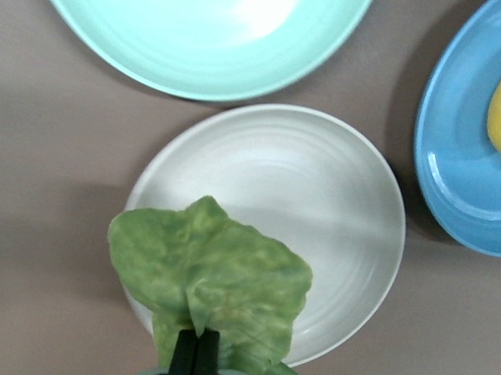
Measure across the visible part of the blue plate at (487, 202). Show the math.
Physical size ≈ 15.9 cm
Edge pixels: (479, 8), (479, 251)
Apparent size = 251 - 8 = 243 px
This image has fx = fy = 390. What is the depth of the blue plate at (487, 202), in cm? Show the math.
Depth = focal length · physical size / apparent size = 390 · 15.9 / 243 = 25.5 cm
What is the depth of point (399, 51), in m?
0.255
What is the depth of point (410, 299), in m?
0.321
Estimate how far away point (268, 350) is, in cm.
15.4
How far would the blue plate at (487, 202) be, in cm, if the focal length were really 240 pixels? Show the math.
Depth = focal length · physical size / apparent size = 240 · 15.9 / 243 = 15.7 cm
